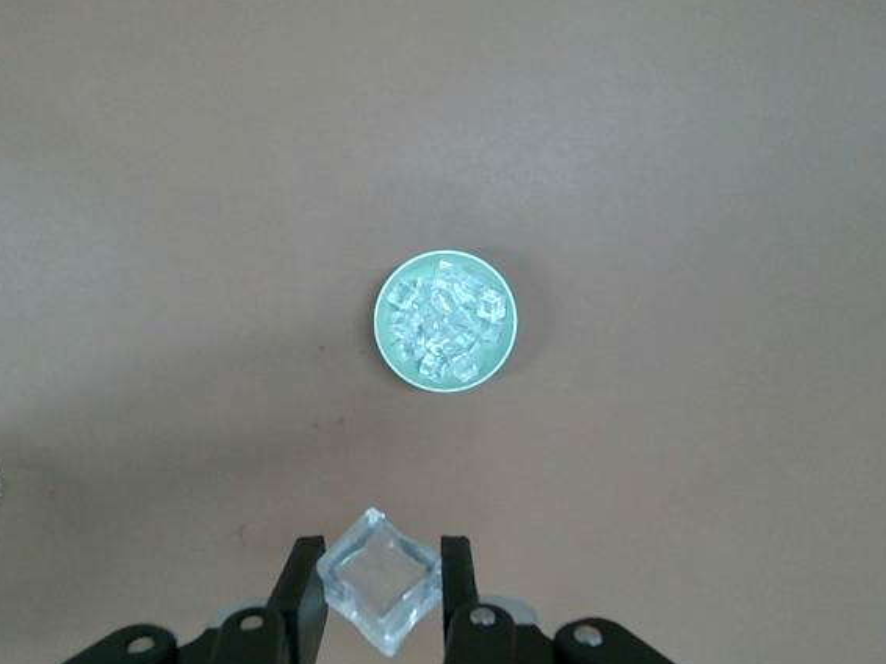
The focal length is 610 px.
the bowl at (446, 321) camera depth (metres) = 0.587
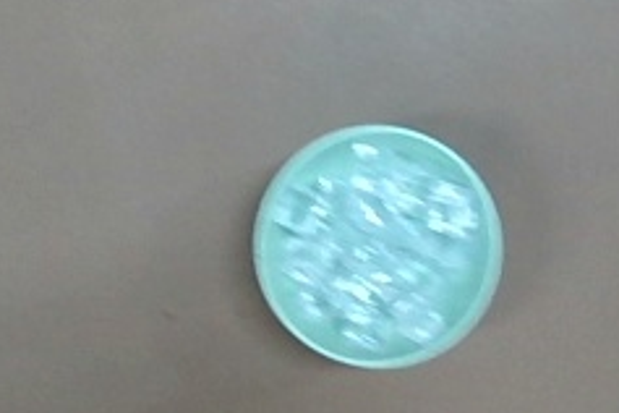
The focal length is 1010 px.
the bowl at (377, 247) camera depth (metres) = 0.578
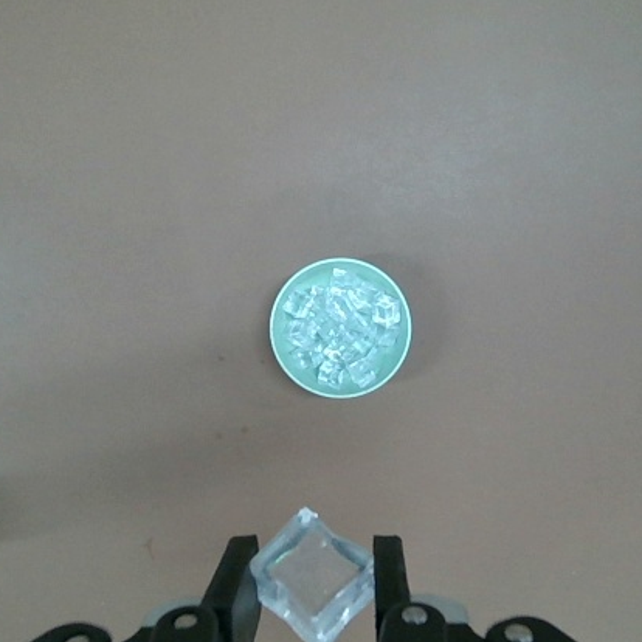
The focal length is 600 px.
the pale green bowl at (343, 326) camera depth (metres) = 0.588
